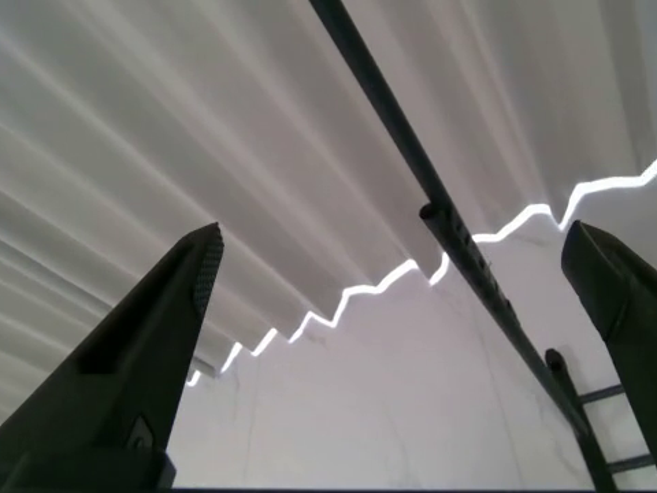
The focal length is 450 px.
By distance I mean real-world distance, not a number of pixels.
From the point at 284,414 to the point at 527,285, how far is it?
828mm

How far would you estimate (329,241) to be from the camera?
1.353 metres

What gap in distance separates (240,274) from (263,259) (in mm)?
104

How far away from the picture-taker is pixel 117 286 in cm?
142.9

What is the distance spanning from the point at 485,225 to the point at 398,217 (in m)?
0.270

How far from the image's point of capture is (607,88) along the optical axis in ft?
3.280

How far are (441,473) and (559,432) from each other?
282mm

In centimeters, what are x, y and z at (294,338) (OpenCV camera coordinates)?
(-11.5, 32.4, 156.7)

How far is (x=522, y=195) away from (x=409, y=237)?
343 mm

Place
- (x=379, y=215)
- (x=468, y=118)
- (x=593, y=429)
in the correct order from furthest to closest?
(x=379, y=215), (x=468, y=118), (x=593, y=429)

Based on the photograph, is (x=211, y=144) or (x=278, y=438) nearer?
(x=211, y=144)

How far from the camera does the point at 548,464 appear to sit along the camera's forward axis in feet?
2.929

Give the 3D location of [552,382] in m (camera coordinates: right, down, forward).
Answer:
(0.347, 0.211, 0.661)

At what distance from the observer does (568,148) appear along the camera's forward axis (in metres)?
1.121

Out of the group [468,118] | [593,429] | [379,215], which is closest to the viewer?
[593,429]

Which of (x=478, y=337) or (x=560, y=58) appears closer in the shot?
(x=560, y=58)

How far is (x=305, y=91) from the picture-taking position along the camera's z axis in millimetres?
1027

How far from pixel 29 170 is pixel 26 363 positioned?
0.893 metres

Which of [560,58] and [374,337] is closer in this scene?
[560,58]

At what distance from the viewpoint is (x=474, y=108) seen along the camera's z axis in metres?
1.055

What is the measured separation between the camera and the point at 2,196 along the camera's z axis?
3.881ft

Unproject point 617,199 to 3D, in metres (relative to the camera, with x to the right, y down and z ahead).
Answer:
(0.796, -0.130, 1.162)

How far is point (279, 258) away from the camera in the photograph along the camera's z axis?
4.541 ft
